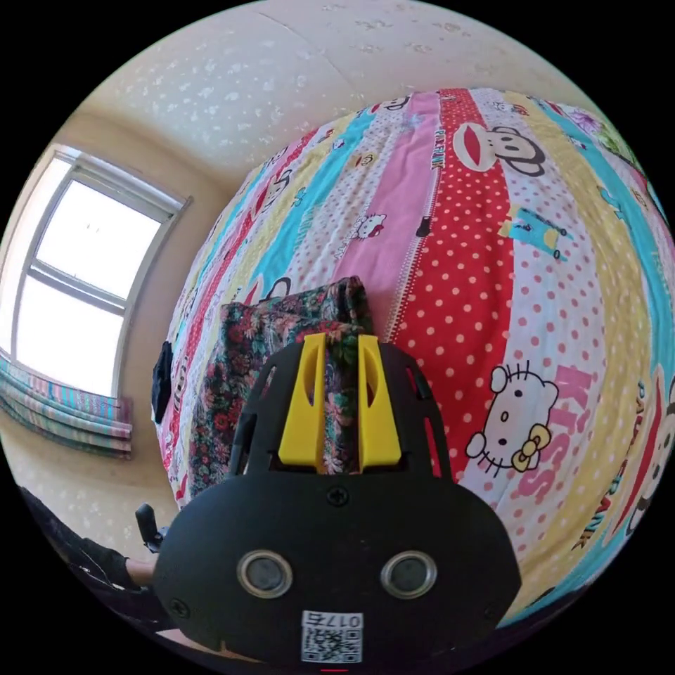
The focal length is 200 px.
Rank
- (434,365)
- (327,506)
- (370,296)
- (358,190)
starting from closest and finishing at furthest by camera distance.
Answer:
1. (327,506)
2. (434,365)
3. (370,296)
4. (358,190)

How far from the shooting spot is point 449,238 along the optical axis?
17.0 centimetres

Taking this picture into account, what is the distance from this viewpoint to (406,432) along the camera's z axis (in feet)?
0.217

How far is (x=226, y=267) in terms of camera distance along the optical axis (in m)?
0.499

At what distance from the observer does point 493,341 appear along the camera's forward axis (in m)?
0.127

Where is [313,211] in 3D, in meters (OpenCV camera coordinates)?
(-0.046, -0.251, 0.321)

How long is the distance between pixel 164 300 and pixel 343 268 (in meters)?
1.451

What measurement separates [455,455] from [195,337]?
63.7cm

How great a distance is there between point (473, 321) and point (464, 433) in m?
0.089

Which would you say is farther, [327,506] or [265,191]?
[265,191]

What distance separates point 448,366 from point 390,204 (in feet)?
0.781

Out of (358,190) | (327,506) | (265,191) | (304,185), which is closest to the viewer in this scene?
(327,506)

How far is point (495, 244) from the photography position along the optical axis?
141 millimetres

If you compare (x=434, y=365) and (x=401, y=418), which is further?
(x=434, y=365)

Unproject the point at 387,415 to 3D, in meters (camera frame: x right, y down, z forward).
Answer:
(0.019, 0.027, 0.072)

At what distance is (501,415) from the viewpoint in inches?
4.31

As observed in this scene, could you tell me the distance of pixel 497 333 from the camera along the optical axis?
12.7 cm

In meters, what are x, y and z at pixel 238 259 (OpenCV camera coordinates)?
(-0.258, -0.222, 0.444)

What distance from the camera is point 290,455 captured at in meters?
0.060

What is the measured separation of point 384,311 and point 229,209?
1.068m

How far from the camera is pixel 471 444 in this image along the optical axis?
116mm

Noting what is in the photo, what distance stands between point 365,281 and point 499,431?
0.193 m
